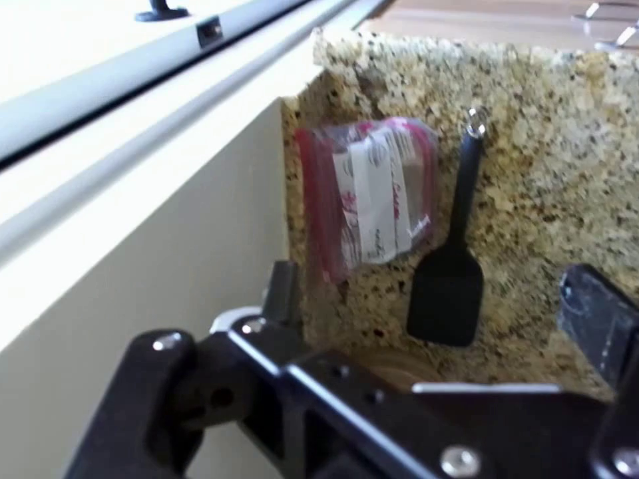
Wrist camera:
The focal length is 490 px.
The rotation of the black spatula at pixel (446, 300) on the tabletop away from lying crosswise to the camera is 89°.
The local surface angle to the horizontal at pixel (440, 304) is 4°.
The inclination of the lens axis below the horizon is 53°.
